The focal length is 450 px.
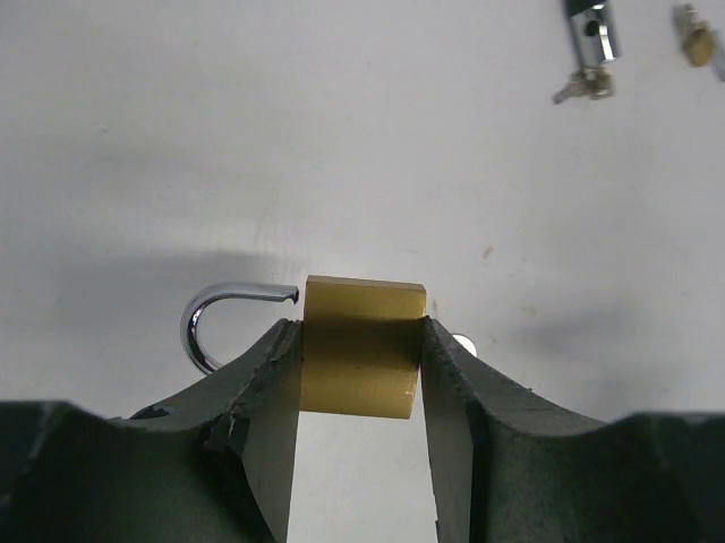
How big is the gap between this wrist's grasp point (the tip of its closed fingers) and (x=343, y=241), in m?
0.104

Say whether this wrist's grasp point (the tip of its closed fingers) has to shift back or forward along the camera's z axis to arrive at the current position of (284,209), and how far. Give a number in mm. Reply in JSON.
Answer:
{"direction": "forward", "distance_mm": 80}

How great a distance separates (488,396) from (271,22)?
0.216m

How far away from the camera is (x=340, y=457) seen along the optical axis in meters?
0.252

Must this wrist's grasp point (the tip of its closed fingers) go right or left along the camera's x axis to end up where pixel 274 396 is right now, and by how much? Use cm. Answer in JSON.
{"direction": "left", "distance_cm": 2.0}

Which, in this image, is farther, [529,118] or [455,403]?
[529,118]

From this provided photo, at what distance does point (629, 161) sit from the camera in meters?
0.371

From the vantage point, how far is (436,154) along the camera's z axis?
27.4 centimetres

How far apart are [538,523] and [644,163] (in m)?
0.414

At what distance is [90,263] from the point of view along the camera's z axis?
189mm

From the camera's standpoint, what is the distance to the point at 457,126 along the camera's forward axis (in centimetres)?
28.1

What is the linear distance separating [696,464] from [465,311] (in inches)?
10.36

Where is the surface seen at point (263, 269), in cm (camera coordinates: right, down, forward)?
(-5.0, -0.3, 22.6)

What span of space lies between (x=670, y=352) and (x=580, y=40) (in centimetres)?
29.5

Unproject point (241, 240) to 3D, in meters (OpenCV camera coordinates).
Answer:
(-0.060, -0.018, 0.219)

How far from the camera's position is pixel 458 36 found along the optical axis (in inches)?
10.95

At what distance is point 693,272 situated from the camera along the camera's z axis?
0.430 m

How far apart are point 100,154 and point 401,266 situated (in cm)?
16.3

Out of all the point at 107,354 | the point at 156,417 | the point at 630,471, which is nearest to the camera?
the point at 630,471

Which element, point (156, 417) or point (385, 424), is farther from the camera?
point (385, 424)

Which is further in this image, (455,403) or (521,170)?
(521,170)

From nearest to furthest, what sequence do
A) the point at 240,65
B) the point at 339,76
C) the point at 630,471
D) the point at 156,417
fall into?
the point at 630,471 → the point at 156,417 → the point at 240,65 → the point at 339,76

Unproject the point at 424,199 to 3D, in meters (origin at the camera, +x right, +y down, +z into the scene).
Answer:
(0.037, -0.047, 0.271)

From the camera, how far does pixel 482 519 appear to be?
7.4 cm

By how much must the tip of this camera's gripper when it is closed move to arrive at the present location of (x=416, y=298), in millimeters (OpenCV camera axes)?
(17, -11, -7)

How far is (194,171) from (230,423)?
16.6 cm

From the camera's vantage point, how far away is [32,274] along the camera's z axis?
179 mm
